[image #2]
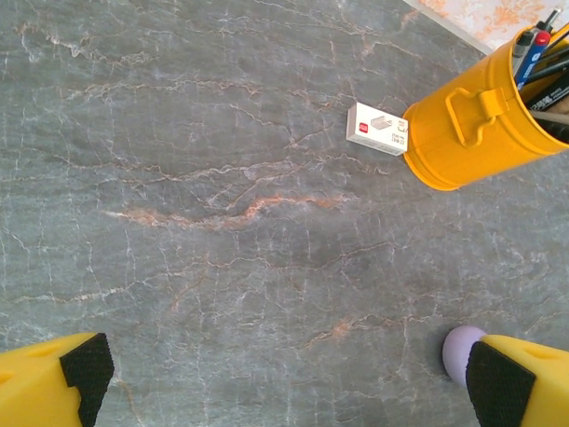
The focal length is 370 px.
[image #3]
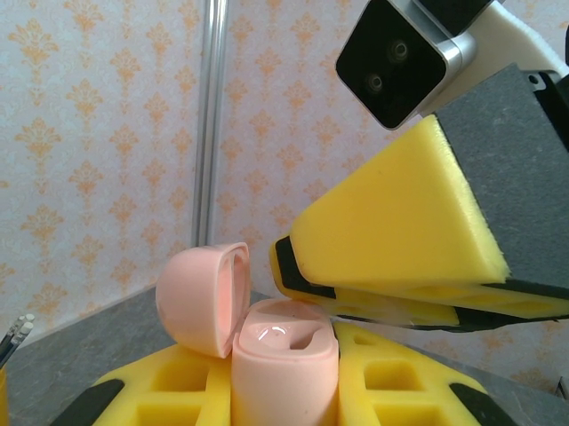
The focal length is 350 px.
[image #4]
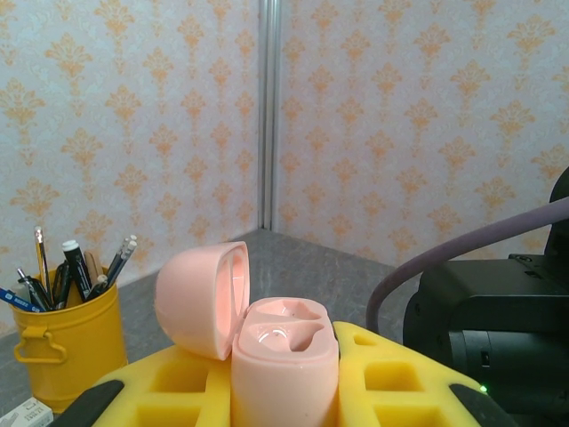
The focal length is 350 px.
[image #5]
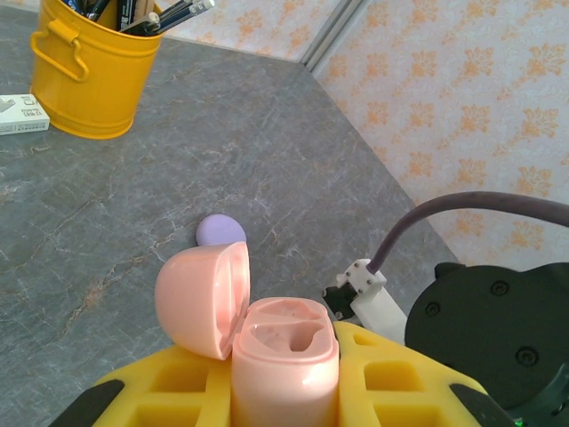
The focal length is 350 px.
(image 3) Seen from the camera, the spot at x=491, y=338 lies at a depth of 59.5 centimetres.
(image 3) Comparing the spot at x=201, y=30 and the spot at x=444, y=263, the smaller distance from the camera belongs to the spot at x=444, y=263.
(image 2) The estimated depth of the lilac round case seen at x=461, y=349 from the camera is 29.4 centimetres.
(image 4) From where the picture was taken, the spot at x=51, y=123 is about 47.3 centimetres away.
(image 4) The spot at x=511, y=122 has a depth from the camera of 55.8 centimetres.
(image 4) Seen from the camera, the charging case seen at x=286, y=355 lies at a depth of 5.9 centimetres.
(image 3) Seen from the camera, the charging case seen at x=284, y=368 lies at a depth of 5.6 centimetres.
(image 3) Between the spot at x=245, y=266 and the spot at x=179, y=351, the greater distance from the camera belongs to the spot at x=245, y=266.
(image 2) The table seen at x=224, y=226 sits 26.2 centimetres from the camera.
